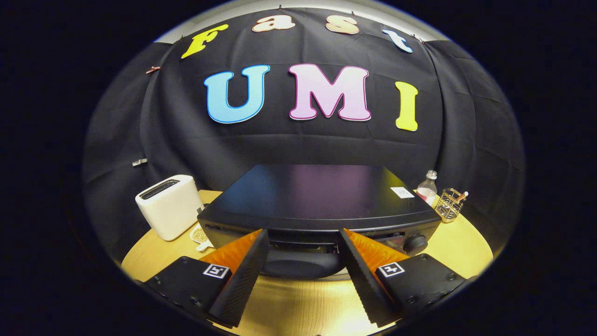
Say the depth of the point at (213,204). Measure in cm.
approximately 19.0 centimetres
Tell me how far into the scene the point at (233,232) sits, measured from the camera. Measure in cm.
approximately 15.7 centimetres
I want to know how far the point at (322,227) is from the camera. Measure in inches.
approximately 5.9 inches
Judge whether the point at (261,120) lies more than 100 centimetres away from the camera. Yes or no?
no
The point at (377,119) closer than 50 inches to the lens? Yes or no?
yes
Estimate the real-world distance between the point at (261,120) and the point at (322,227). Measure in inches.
approximately 23.0 inches
